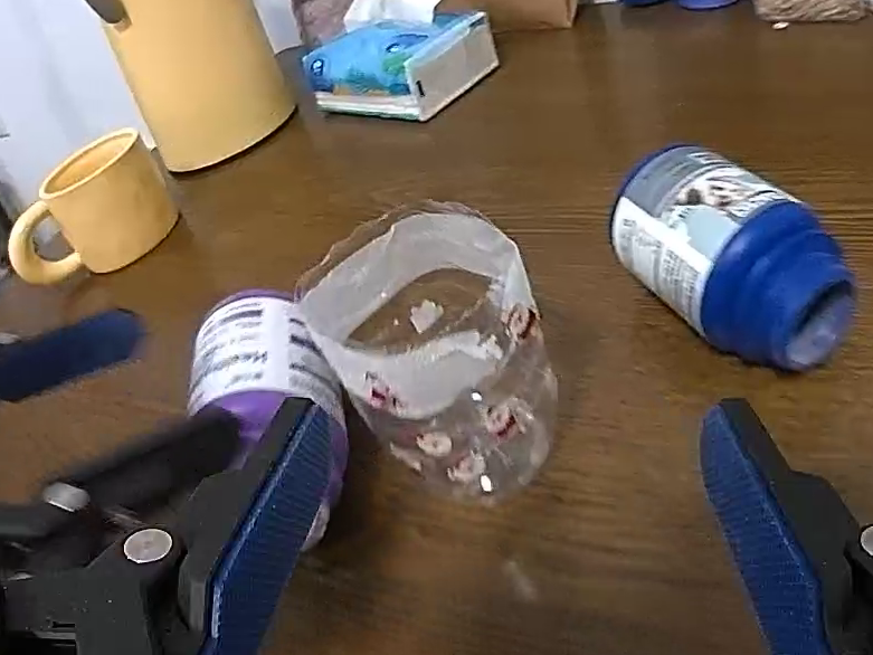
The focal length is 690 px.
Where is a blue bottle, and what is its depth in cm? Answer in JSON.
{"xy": [723, 252], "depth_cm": 23.2}
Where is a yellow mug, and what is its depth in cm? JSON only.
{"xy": [103, 207], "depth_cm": 43.9}
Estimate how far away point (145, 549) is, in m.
0.073
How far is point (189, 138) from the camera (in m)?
0.549
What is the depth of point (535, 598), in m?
0.201
